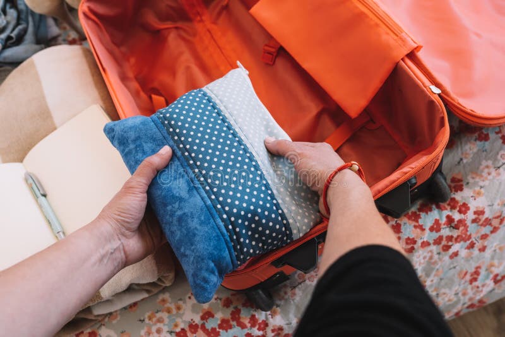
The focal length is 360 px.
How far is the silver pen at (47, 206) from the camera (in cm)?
75.0
